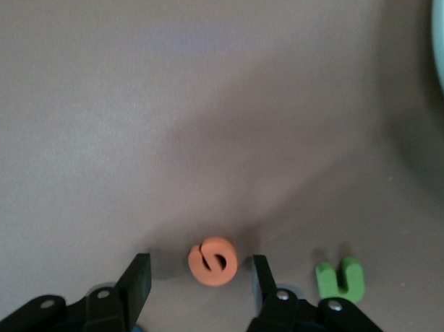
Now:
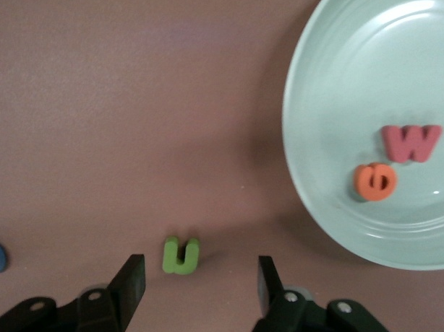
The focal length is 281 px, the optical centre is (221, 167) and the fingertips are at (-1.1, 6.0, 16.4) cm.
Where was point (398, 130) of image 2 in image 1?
out of view
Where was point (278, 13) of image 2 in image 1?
out of view
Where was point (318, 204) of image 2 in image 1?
out of view
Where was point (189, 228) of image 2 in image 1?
[338, 246]
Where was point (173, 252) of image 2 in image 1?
[331, 281]
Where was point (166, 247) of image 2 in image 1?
[321, 278]
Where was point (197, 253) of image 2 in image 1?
[362, 274]
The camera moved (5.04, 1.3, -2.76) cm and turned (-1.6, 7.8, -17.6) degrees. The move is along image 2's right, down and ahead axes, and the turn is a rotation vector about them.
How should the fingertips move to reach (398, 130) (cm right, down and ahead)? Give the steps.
Match in image 1: out of view, so can't triangulate
Estimated depth: about 17.5 cm
Right of the camera: about 11.2 cm
Down from the camera: about -2.3 cm
From the fingertips = (right, down, depth) - fingertips = (11.2, -2.3, 17.5) - (-1.1, 6.0, 16.4) = (12.3, -8.3, 1.1) cm
If I closed now, would that point be between the fingertips? no
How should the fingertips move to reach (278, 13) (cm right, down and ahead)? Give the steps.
Match in image 1: out of view, so can't triangulate
Estimated depth: about 16.7 cm
Right of the camera = (x - centre x) * depth / focal length = (278 - 221) * 16.7 / 281 = 3.4 cm
Down from the camera = (y - centre y) * depth / focal length = (13 - 167) * 16.7 / 281 = -9.2 cm
From the fingertips = (right, down, depth) - fingertips = (3.4, -9.2, 16.7) - (-1.1, 6.0, 16.4) = (4.5, -15.2, 0.3) cm
If I closed now, would that point be between the fingertips? no
